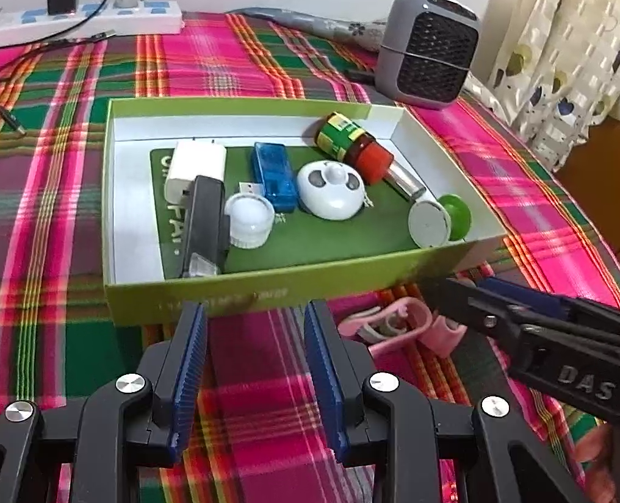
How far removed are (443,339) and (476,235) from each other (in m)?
0.103

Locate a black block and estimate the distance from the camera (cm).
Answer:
[206,224], 17.3 cm

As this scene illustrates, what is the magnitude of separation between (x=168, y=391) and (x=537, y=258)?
0.315 meters

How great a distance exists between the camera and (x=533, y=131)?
0.743m

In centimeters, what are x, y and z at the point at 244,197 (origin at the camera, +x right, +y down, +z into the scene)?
(-3.6, -3.0, 20.4)

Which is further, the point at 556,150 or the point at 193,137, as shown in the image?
the point at 556,150

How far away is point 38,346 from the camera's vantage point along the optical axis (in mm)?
134

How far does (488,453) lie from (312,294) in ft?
0.434

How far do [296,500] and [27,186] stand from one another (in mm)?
231

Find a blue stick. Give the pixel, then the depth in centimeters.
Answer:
(273, 178), 22.6 centimeters

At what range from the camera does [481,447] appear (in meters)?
0.066

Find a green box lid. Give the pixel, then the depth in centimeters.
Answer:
(241,291), 15.9 centimeters

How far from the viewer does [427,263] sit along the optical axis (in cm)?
21.1

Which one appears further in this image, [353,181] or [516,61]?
[516,61]

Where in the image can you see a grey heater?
(428, 53)

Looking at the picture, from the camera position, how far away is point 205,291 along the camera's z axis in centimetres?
15.0

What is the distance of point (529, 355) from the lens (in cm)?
11.2

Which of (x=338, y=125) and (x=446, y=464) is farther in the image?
(x=338, y=125)

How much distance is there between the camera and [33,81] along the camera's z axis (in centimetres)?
25.0

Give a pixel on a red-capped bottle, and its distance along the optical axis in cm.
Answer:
[356, 146], 25.6 cm

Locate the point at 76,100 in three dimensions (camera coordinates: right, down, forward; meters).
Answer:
(-0.189, -0.122, 0.246)

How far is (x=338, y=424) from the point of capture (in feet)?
0.252

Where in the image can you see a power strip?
(146, 20)
